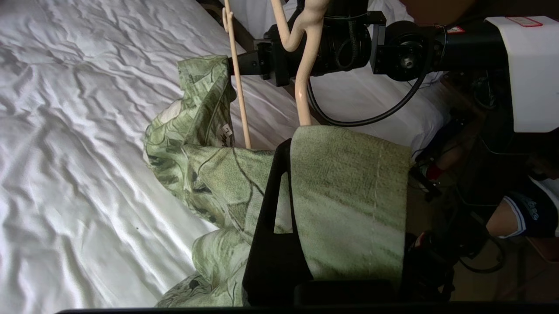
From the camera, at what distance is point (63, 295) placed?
386 millimetres

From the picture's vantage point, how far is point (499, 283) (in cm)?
140.3

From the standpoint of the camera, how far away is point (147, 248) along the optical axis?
0.460 m

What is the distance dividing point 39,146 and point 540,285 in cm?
200.0

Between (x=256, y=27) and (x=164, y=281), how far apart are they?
4.087 ft

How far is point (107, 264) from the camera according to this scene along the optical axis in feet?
1.385

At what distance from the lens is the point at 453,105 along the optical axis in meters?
1.169

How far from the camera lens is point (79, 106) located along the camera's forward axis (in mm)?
570

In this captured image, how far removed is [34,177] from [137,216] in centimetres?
17.4

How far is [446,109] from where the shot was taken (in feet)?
3.821

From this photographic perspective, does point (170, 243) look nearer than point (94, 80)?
Yes

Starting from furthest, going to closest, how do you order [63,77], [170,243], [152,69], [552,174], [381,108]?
[381,108], [552,174], [152,69], [63,77], [170,243]

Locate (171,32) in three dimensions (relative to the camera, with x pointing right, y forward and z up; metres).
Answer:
(-0.307, 0.802, 0.367)

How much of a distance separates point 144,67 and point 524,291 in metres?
1.892

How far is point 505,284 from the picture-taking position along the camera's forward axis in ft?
4.617

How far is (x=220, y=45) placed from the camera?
85.8 centimetres

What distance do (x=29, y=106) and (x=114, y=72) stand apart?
181 mm

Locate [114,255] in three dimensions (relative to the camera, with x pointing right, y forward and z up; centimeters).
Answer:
(-25.4, 43.3, -14.6)

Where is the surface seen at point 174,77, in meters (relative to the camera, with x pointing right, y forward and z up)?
(-0.264, 0.708, 0.211)

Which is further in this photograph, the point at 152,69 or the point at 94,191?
the point at 152,69

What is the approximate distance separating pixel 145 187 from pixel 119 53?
385 mm

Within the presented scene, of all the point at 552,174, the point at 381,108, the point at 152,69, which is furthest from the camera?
the point at 381,108

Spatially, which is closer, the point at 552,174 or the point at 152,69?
the point at 152,69
